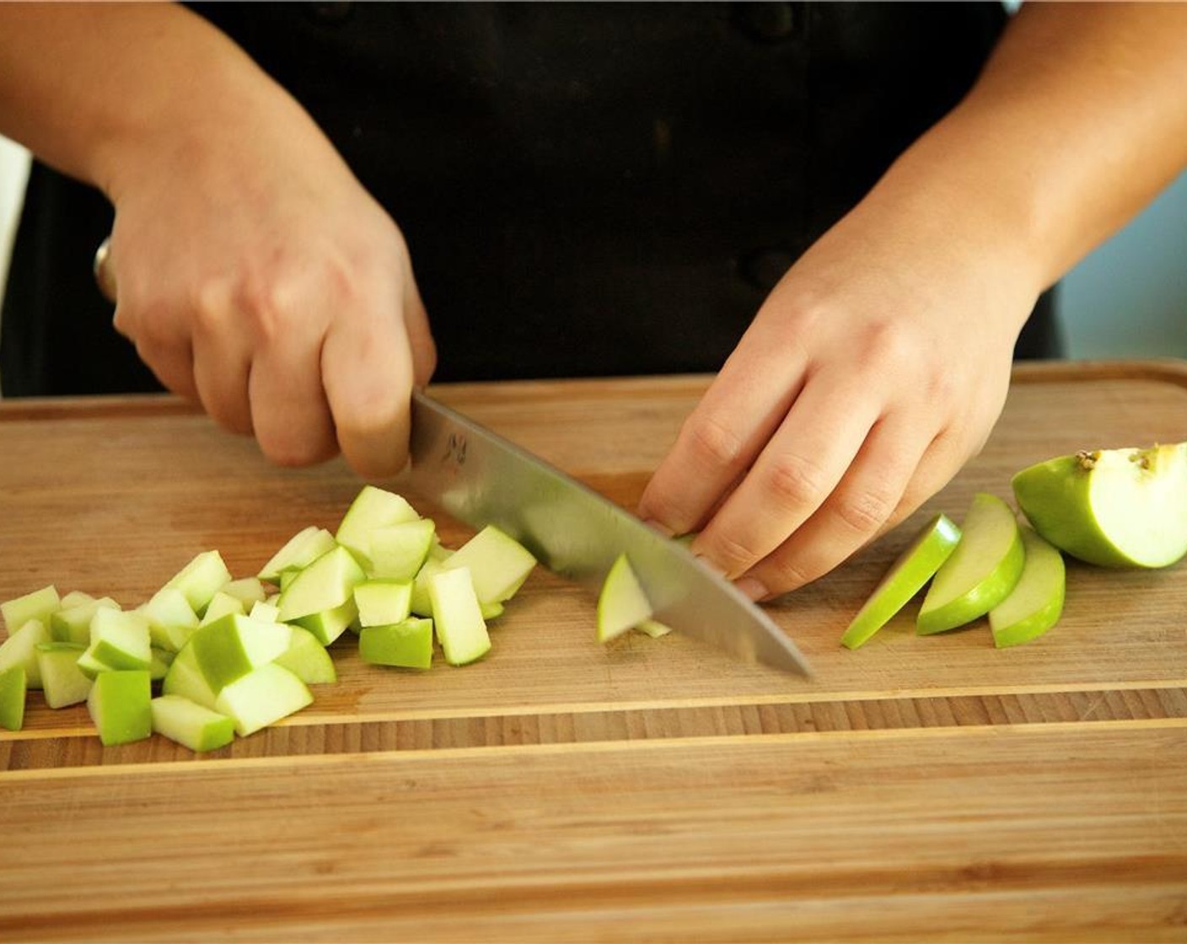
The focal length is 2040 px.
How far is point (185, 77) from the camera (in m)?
0.88
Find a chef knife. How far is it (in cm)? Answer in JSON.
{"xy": [582, 531], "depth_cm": 80.7}
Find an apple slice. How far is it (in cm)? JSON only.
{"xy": [974, 568], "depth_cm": 79.6}
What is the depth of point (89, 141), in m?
0.89
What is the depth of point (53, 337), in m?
1.02
